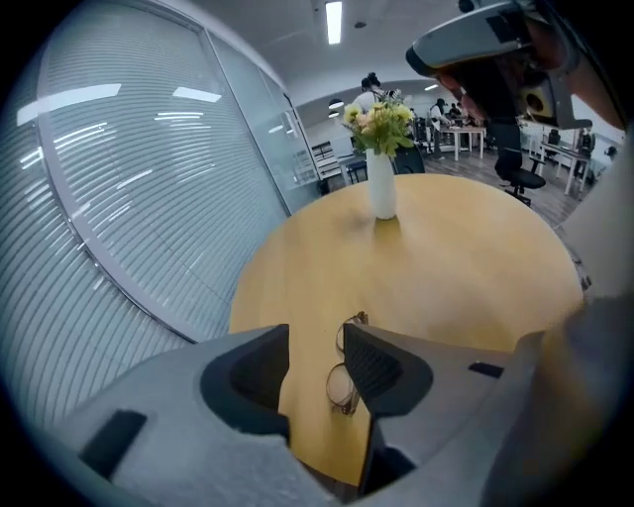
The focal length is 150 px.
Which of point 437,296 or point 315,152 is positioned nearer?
point 437,296

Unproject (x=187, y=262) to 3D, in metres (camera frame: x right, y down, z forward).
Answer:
(-0.411, 0.034, 0.387)

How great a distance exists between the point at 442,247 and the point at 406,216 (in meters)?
0.15

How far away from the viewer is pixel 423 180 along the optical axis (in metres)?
0.53

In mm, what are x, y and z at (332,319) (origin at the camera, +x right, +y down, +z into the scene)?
(26, 115, 242)

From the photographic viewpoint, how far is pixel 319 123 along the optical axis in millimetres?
3790

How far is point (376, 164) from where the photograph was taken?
1.055ft

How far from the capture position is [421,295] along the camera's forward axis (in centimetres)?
21.1

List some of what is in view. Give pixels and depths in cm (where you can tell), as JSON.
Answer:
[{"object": "vase", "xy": [381, 188], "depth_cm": 35.5}, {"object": "glasses", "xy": [342, 381]}]

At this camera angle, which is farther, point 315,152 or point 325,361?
point 315,152

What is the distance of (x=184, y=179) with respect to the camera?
0.40 metres

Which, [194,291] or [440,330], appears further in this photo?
[194,291]

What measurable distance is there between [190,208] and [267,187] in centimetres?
66.4

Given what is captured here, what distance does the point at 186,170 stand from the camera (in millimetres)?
406

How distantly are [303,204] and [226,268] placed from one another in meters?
1.38

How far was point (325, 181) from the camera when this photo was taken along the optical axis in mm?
2951

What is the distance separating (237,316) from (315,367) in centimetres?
23.4

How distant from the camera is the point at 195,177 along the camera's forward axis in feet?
1.46
